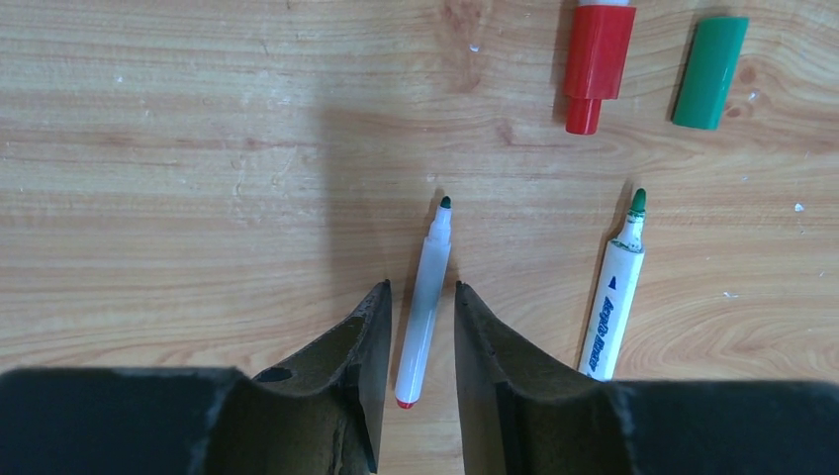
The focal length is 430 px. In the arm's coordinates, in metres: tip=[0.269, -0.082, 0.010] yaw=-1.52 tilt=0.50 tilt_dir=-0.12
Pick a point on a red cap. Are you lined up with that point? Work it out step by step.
Red cap: at (602, 32)
Going straight down, the gripper lands at: (423, 291)
Offset right in the image ≈ 0.044 m
Offset up in the image ≈ 0.082 m
Image right, in the arm's axes = (cos(yaw), sin(yaw)) = (cos(-1.52), sin(-1.52)) = (0.051, -0.999)
Image up, in the arm's axes = (-sin(yaw), cos(yaw)) = (0.999, 0.051)
Move = offset right × image right + offset up × image up = 0.044 × (0.051, -0.999) + 0.082 × (0.999, 0.051) = (0.084, -0.040) m
Target = tip + move = (0.269, -0.082) + (0.084, -0.040) = (0.353, -0.122) m
Distance to move = √(0.084² + (-0.040)²) = 0.093 m
Lined up (within 0.02 m)? 0.093 ≥ 0.02, so no
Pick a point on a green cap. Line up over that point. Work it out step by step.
Green cap: at (720, 30)
Going straight down, the gripper lands at: (423, 291)
Offset right in the image ≈ 0.081 m
Offset up in the image ≈ 0.084 m
Image right, in the arm's axes = (cos(yaw), sin(yaw)) = (cos(-1.52), sin(-1.52)) = (0.051, -0.999)
Image up, in the arm's axes = (-sin(yaw), cos(yaw)) = (0.999, 0.051)
Move = offset right × image right + offset up × image up = 0.081 × (0.051, -0.999) + 0.084 × (0.999, 0.051) = (0.088, -0.077) m
Target = tip + move = (0.269, -0.082) + (0.088, -0.077) = (0.357, -0.159) m
Distance to move = √(0.088² + (-0.077)²) = 0.117 m
Lined up to begin with (within 0.02 m)? 0.117 ≥ 0.02, so no
